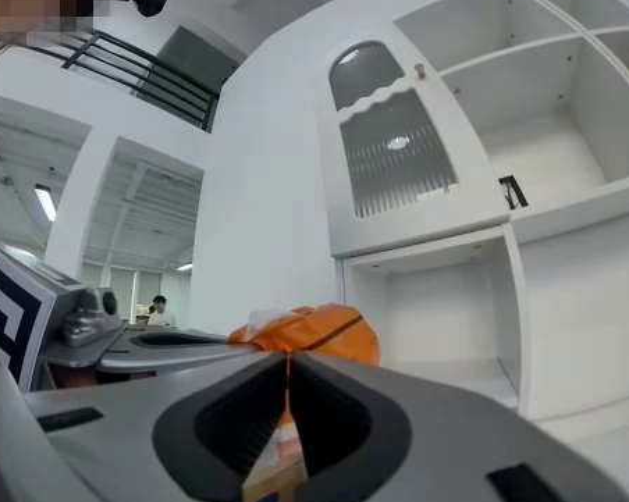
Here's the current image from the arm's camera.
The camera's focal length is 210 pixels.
| depth margin the spot at pixel 221,128 over the spot at pixel 427,189 | 1.39 m |
| camera depth of the spot at pixel 124,213 | 2.28 m |
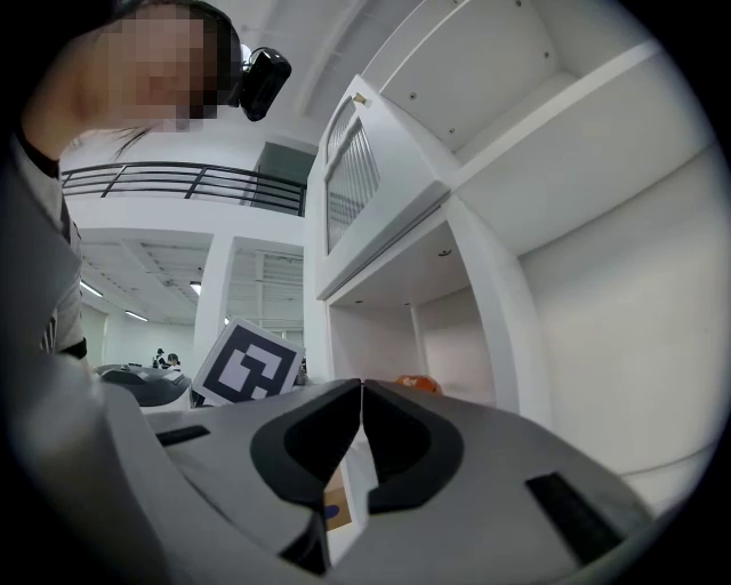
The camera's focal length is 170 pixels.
| depth margin the spot at pixel 243,257 over the spot at pixel 360,337 | 1.68 m |
| camera depth of the spot at pixel 334,224 | 0.30 m |
